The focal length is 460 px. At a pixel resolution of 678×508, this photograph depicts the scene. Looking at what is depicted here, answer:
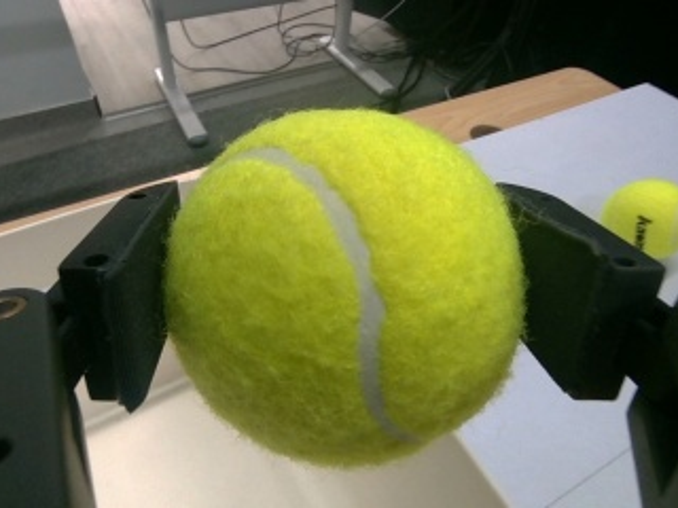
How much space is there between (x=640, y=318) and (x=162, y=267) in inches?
3.45

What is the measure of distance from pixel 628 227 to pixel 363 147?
0.381 metres

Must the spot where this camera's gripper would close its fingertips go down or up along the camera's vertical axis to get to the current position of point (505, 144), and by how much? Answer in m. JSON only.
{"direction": "up", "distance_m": 0.114}

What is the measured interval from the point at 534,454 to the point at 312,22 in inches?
95.55

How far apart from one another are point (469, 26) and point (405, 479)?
190.2cm

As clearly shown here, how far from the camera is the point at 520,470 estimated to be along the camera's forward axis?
11.09 inches

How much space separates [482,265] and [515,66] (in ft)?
5.704

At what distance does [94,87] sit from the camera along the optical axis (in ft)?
5.766

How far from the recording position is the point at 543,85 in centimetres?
66.3

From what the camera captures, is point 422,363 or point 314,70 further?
point 314,70

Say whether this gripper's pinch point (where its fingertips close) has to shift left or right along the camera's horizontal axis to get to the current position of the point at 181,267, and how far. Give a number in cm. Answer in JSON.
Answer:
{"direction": "left", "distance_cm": 2.6}

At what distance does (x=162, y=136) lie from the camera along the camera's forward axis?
5.196 ft

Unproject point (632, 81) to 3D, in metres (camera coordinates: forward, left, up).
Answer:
(1.388, -0.845, 0.500)

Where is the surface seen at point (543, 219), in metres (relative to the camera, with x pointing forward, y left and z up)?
(0.093, -0.040, 0.007)

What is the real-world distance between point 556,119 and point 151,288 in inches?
22.85

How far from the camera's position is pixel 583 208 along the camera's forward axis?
0.453 m

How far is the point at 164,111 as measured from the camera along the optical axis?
1.692 metres

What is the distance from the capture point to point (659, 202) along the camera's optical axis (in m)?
0.372

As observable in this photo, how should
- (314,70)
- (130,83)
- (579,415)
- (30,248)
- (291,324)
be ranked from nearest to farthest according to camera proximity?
(291,324), (30,248), (579,415), (130,83), (314,70)

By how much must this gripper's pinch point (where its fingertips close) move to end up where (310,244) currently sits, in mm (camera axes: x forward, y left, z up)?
(-37, 1, -3)

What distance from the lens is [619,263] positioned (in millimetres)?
80

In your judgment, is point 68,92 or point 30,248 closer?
point 30,248

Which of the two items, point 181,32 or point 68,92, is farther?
point 181,32

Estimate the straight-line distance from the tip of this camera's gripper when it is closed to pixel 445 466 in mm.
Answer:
95

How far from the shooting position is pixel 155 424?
0.900 feet

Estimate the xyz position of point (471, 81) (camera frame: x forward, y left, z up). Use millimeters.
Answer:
(1667, -466, 614)

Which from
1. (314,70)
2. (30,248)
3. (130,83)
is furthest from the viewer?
(314,70)
